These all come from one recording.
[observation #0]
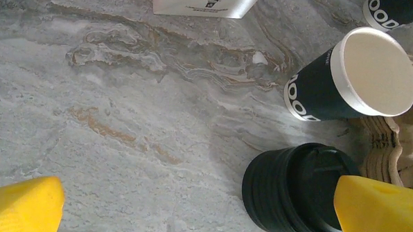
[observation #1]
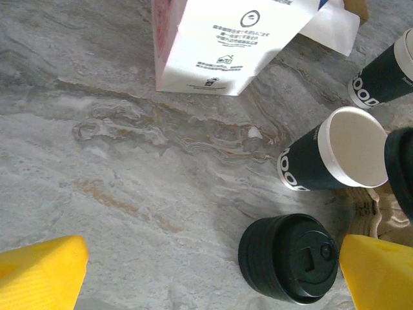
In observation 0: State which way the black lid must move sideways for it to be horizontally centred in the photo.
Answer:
left
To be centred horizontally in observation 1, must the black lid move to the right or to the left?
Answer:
left
